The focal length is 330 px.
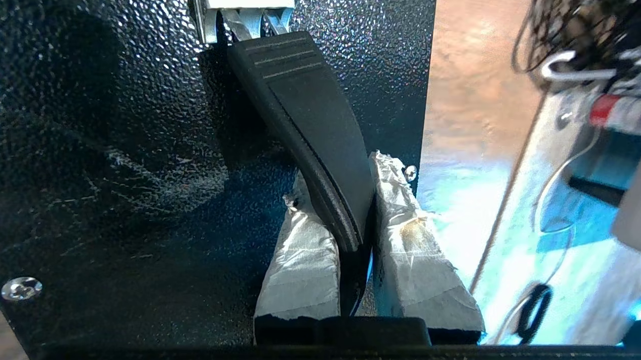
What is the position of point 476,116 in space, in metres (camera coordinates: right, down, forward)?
(0.282, -0.115, 0.589)

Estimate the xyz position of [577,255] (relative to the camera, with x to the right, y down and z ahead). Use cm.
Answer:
(89.4, 26.3, 112.3)

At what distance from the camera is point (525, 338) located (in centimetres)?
105.8

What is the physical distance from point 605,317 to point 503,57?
5.914 ft

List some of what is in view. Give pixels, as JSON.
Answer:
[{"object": "glittery lid", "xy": [123, 149]}]

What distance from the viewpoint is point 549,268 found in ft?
3.41

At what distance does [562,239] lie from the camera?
100.5 cm

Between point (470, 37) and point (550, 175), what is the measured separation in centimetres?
49.3

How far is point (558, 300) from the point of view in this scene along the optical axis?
1.19 meters

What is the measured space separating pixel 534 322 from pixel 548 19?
93.7cm

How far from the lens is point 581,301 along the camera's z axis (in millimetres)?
1348

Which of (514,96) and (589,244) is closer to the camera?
(514,96)

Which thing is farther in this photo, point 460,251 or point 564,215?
point 564,215

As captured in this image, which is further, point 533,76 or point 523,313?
point 523,313

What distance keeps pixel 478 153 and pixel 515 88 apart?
0.14m

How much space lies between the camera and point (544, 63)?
0.64m

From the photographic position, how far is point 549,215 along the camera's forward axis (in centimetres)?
90.1

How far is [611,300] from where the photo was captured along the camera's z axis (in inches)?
62.19
